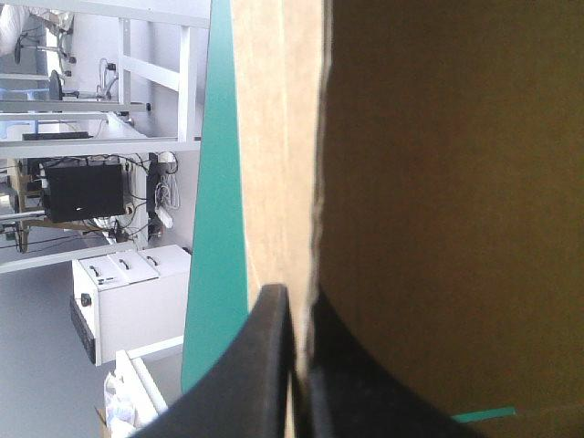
[INFO] the spot at (162, 175) depth from viewpoint (m): 3.21
[INFO] the spot at (123, 329) depth from viewpoint (m): 2.39
[INFO] the spot at (116, 174) depth from viewpoint (m): 3.15
[INFO] the spot at (31, 411) depth from viewpoint (m): 2.70
[INFO] the spot at (66, 395) depth from viewpoint (m): 2.83
[INFO] the spot at (27, 380) depth from viewpoint (m): 2.90
[INFO] the spot at (62, 42) range from camera (m): 4.20
